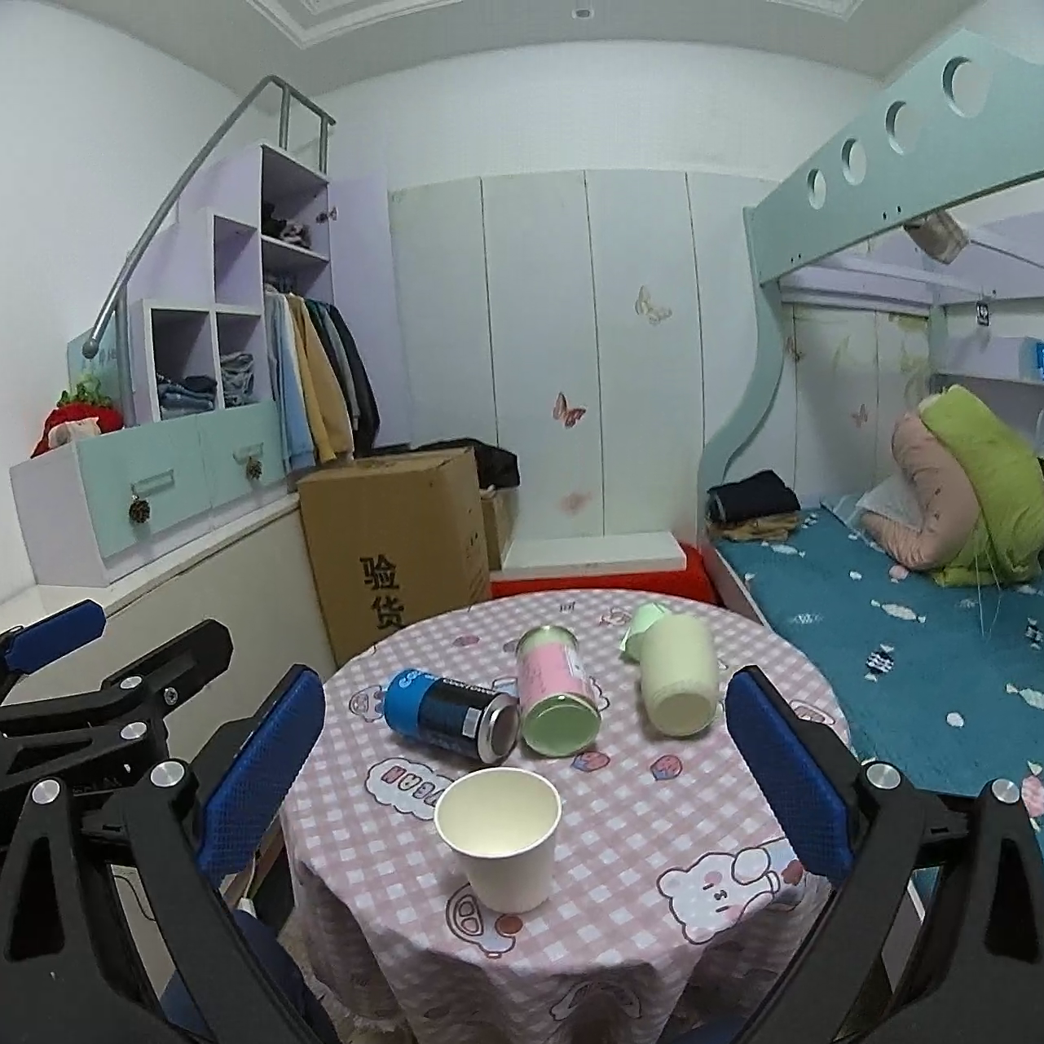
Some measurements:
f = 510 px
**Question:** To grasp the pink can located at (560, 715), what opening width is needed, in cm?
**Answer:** That'd be about 6.3 centimeters.

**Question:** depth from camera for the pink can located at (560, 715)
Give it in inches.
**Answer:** Depth: 15.8 inches.

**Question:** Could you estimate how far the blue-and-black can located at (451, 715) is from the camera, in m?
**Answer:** Estimated at 0.404 meters.

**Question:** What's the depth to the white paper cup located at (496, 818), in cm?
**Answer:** Around 28.6 centimeters.

